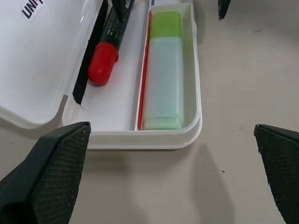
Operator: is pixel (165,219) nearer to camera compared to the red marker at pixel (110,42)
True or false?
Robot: true
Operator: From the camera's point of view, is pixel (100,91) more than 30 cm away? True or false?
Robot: false
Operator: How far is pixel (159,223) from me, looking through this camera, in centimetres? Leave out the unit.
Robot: 12.6
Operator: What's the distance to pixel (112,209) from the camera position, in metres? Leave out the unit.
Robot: 0.135
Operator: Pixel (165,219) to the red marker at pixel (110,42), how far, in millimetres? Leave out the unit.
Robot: 137
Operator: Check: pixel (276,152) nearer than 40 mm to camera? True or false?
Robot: false
